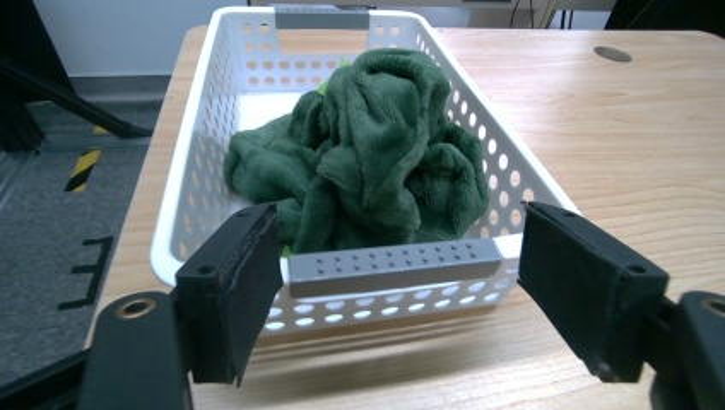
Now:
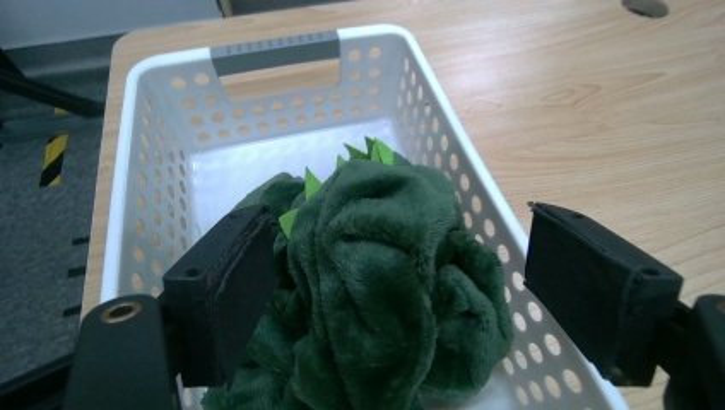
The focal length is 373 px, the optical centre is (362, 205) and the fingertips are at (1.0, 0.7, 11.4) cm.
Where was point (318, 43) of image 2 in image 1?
[354, 14]
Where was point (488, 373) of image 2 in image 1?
[466, 220]
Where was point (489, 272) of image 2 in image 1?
[471, 146]
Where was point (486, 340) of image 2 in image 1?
[466, 189]
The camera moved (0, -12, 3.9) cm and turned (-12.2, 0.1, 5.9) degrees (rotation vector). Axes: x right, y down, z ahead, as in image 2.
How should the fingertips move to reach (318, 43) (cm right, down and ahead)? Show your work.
In image 1: (354, 14)
Lens distortion: small
Corrected for the turn = (354, 14) rotated by (12.2, -0.1, -5.9) degrees = (325, -98)
Parallax in y = -98 − 43 = -141 px
Pixels from centre = -98 − 205 = -303 px
Depth = (focal length × move down − pixels from centre × move ahead) ÷ parallax = (373 × (-12) − (-303) × 3.9) ÷ (-141) = (-4476 − (-1181.7)) ÷ (-141) = -3294.3 ÷ (-141) = 23.4 cm
Right of the camera = (x − centre x) × depth ÷ focal length = (318 − 362) × 23.4 ÷ 373 = -2.8 cm
Down from the camera = (y − centre y) × depth ÷ focal length = (43 − 205) × 23.4 ÷ 373 = -10.2 cm
Offset = (right, down, depth) − fingertips = (-2.8, -10.2, 23.4) − (1.0, 0.7, 11.4) = (-3.8, -10.9, 12.0) cm
Would closing now pinch that exact spot? no
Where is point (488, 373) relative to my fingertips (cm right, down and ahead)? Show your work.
In image 1: (466, 220)
Lens distortion: small
Corrected for the turn = (466, 220) rotated by (12.2, -0.1, -5.9) degrees = (464, 129)
Parallax in y = 129 − 373 = -244 px
Pixels from centre = 129 − 205 = -76 px
Depth = (focal length × move down − pixels from centre × move ahead) ÷ parallax = (373 × (-12) − (-76) × 3.9) ÷ (-244) = (-4476 − (-296.4)) ÷ (-244) = -4179.6 ÷ (-244) = 17.1 cm
Right of the camera = (x − centre x) × depth ÷ focal length = (488 − 362) × 17.1 ÷ 373 = 5.8 cm
Down from the camera = (y − centre y) × depth ÷ focal length = (373 − 205) × 17.1 ÷ 373 = 7.7 cm
Offset = (right, down, depth) − fingertips = (5.8, 7.7, 17.1) − (1.0, 0.7, 11.4) = (4.8, 7.0, 5.7) cm
Would closing now pinch that exact spot? no
